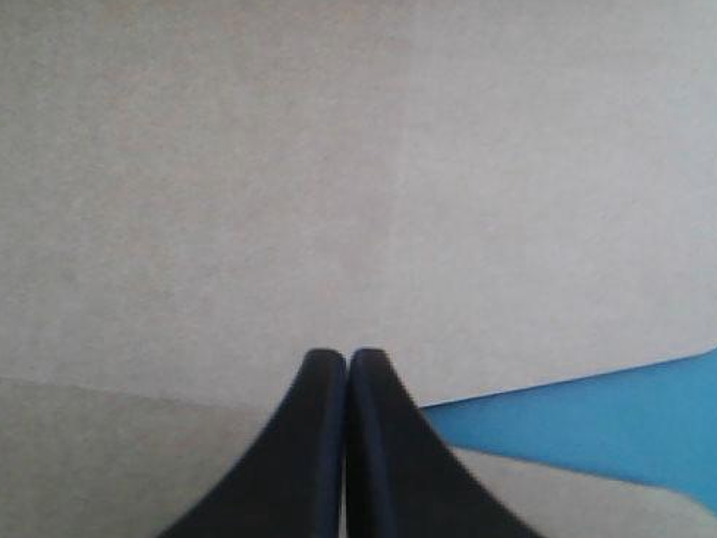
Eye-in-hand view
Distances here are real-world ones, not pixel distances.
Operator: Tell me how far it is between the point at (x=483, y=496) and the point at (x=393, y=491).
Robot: 1.0 cm.
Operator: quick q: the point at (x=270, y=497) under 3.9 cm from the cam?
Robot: Nope.
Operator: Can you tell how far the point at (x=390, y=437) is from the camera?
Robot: 9.1 cm.
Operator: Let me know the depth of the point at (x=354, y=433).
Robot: 9.8 cm.
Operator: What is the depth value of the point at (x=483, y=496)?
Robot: 8.1 cm.
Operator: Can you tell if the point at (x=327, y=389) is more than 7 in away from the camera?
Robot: Nope.
